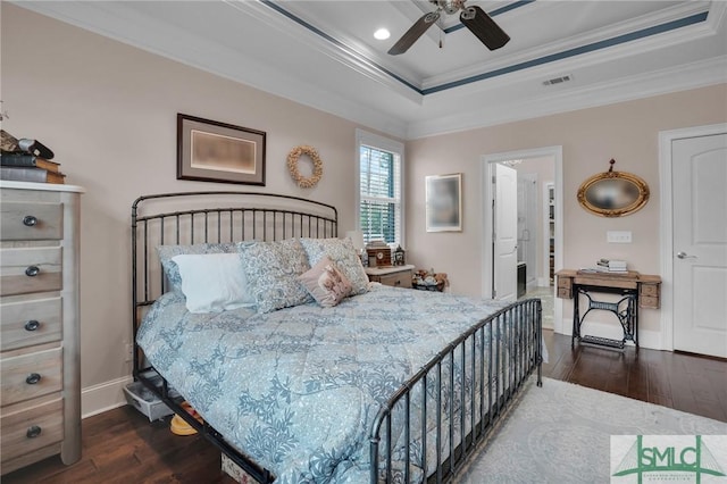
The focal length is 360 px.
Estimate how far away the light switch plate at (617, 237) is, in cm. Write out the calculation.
Endpoints: (606, 237), (632, 237)
Real span ≈ 27.5 cm
Span in pixels = 632 - 606 = 26 px
Distance = focal length * real span / span in pixels = 360 * 27.5 / 26 = 380.8 cm
